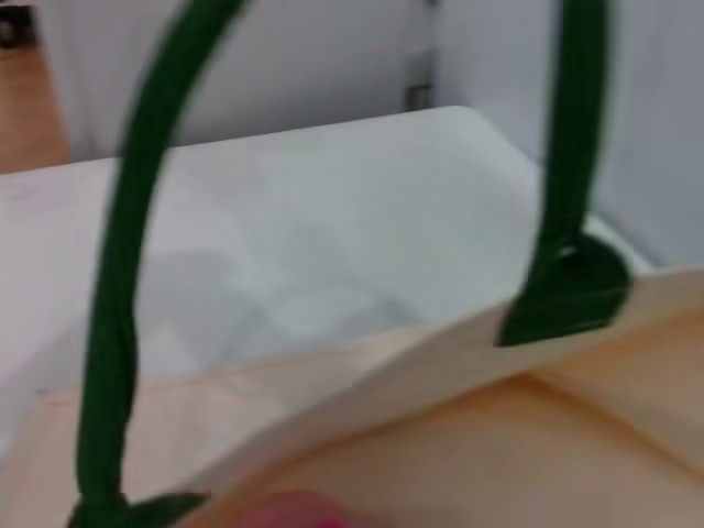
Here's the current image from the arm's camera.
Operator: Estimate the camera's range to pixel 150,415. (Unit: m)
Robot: 0.415
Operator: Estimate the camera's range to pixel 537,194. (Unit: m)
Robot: 0.619
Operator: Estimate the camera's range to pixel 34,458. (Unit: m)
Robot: 0.390
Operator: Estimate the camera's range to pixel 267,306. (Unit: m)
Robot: 0.498
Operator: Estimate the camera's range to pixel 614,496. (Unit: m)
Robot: 0.340
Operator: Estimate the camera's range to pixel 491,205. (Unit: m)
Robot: 0.606
